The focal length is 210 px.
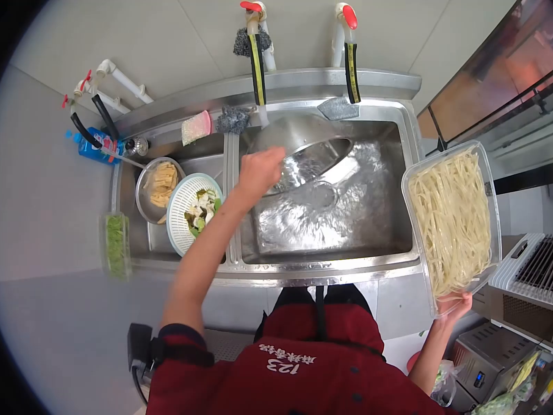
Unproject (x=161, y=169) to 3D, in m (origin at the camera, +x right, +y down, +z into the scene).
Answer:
(-0.496, -0.158, 0.803)

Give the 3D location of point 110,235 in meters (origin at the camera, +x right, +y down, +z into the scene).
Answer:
(-0.679, 0.112, 0.658)

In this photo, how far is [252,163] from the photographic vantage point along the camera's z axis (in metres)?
0.349

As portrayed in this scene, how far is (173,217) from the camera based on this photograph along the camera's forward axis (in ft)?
2.478

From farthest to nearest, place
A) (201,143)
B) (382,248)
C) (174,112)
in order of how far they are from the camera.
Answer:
1. (201,143)
2. (382,248)
3. (174,112)

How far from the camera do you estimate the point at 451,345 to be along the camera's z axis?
0.905 meters

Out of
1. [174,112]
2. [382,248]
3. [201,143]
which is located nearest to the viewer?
[174,112]

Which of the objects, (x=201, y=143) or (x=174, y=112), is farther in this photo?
(x=201, y=143)

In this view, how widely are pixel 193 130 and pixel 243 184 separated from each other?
0.404 meters

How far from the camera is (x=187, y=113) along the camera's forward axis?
0.631 meters

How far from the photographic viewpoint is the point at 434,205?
293 millimetres

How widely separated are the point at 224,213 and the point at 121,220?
1.896 ft

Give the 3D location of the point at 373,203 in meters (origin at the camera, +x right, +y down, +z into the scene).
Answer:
(0.347, -0.014, 0.703)

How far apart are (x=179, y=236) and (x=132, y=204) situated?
310 mm

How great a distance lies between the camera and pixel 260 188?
35.3 cm

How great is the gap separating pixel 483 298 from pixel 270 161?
62.34 inches

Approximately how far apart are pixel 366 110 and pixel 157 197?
85.0 cm

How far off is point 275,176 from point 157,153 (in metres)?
0.678

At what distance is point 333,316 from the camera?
0.428 meters

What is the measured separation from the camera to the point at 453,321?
0.275 metres

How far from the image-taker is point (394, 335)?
45.82 inches

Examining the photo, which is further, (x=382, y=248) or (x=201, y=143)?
(x=201, y=143)
